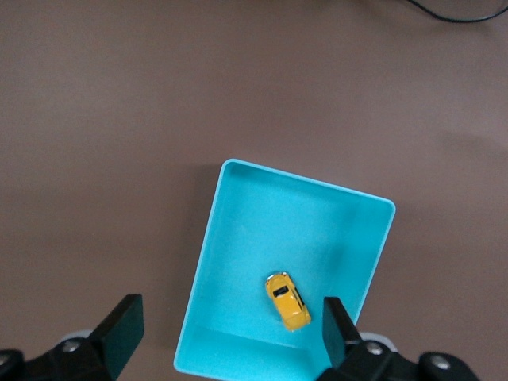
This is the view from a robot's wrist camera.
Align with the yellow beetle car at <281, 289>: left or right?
right
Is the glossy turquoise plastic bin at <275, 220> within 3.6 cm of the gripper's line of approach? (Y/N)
N
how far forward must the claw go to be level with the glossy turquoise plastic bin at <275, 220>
349 mm
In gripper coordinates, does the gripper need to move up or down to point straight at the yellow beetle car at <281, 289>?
down
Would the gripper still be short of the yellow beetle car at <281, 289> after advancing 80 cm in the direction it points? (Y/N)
N
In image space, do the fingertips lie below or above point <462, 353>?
above
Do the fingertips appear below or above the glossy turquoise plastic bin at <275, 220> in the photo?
below
